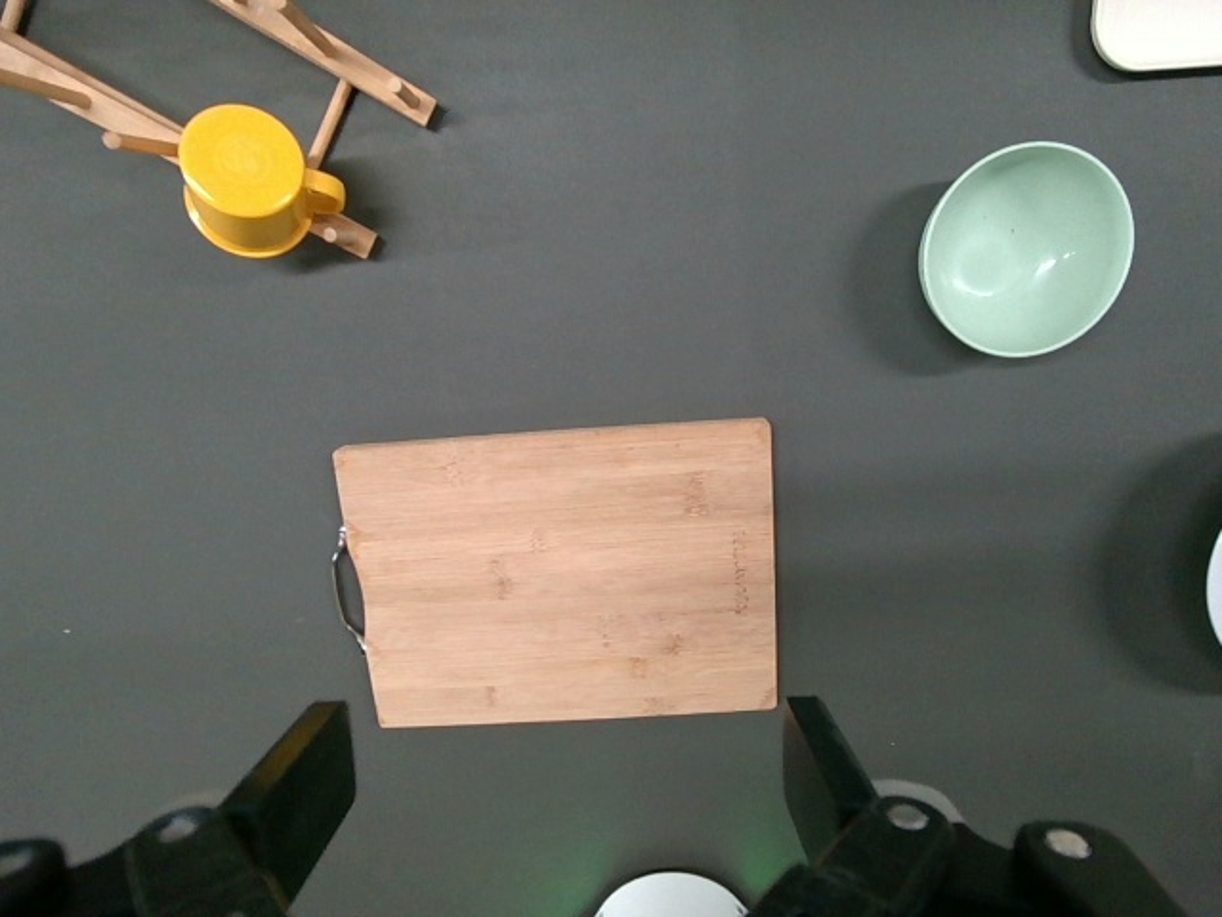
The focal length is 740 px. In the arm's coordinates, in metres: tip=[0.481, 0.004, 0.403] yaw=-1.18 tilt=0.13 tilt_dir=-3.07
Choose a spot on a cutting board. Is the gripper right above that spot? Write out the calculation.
Cutting board: pixel (569, 574)
Spot straight below the gripper: (623, 440)
Error right in the image ≈ -0.044 m
Error up in the image ≈ -0.105 m
Image right, in the arm's axes = (cos(yaw), sin(yaw)) = (cos(-1.18), sin(-1.18)) = (0.381, -0.925)
Image up, in the arm's axes = (-sin(yaw), cos(yaw)) = (0.925, 0.381)
Move = error right × image right + error up × image up = -0.044 × (0.381, -0.925) + (-0.105) × (0.925, 0.381) = (-0.114, 0.001) m
New position = tip + move = (0.481, 0.004) + (-0.114, 0.001) = (0.367, 0.005) m
Length of the move = √((-0.114)² + 0.001²) = 0.114 m
Lined up (within 0.02 m)? 0.114 ≥ 0.02, so no
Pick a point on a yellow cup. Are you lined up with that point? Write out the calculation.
Yellow cup: pixel (252, 195)
Spot straight below the gripper: (623, 440)
Error right in the image ≈ -0.210 m
Error up in the image ≈ 0.164 m
Image right, in the arm's axes = (cos(yaw), sin(yaw)) = (cos(-1.18), sin(-1.18)) = (0.381, -0.925)
Image up, in the arm's axes = (-sin(yaw), cos(yaw)) = (0.925, 0.381)
Move = error right × image right + error up × image up = -0.210 × (0.381, -0.925) + 0.164 × (0.925, 0.381) = (0.072, 0.257) m
New position = tip + move = (0.481, 0.004) + (0.072, 0.257) = (0.553, 0.261) m
Length of the move = √(0.072² + 0.257²) = 0.267 m
Lined up (within 0.02 m)? 0.267 ≥ 0.02, so no
